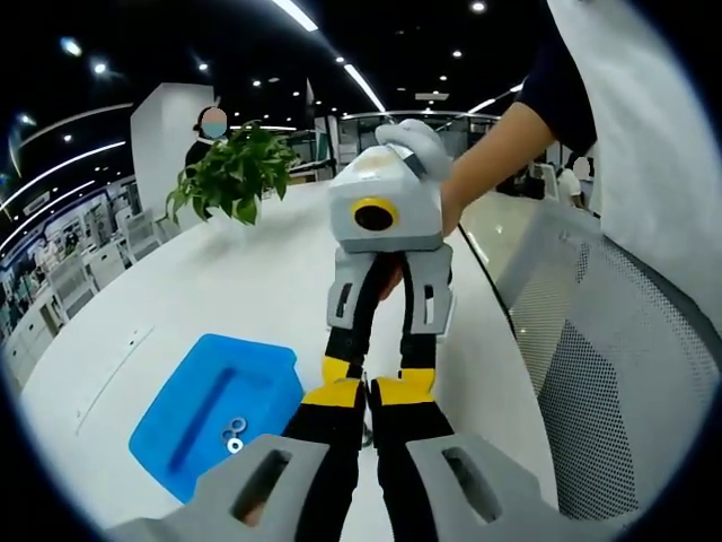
Is the distance from the camera to the potted plant at 231,169 greater than the distance to the surface at 422,108? Return a boolean. False
Is the distance from the camera to the surface at 410,396 greater than the distance to the surface at 334,349? Return a boolean. False
Is the distance from the camera to the surface at 536,140 greater than the distance to the surface at 293,223? Return a boolean. False
Is the distance from the camera to the surface at 328,238 greater than the distance to the surface at 525,446? Return a boolean. True
What's the spatial distance between the surface at 410,396 and the potted plant at 231,169? Around 58.5 centimeters, point to point.
